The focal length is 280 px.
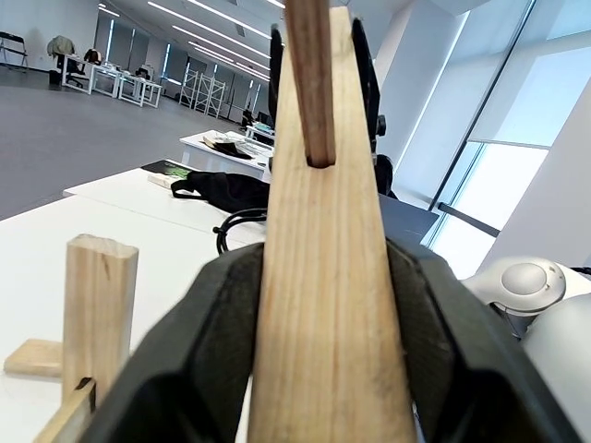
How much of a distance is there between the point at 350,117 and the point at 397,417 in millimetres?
105

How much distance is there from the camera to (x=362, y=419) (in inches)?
2.72

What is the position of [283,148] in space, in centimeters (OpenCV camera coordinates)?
(-0.9, -3.5, 10.9)

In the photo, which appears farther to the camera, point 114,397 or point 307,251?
point 307,251

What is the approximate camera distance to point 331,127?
0.094 metres

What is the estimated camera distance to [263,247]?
0.093 metres

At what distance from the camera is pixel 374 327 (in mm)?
78

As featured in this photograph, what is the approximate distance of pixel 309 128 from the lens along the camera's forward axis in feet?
0.305

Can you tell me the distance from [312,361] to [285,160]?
0.233 ft

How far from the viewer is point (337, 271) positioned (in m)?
0.087

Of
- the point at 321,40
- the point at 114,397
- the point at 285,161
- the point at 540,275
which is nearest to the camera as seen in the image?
the point at 114,397

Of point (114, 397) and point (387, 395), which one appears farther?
point (387, 395)

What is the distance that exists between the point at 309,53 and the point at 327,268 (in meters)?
0.059

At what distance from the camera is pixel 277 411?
7.1 centimetres

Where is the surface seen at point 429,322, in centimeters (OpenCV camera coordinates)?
(2.7, 1.9, 6.2)

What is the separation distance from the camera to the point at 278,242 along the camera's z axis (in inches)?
3.64

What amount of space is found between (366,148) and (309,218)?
3.8cm

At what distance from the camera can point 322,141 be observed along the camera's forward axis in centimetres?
9.7

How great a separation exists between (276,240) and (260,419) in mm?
50

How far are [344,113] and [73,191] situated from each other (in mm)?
757

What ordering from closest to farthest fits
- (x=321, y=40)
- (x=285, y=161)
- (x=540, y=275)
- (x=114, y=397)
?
(x=114, y=397), (x=321, y=40), (x=285, y=161), (x=540, y=275)

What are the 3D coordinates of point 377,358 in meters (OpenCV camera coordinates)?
(0.019, 0.033, 0.075)
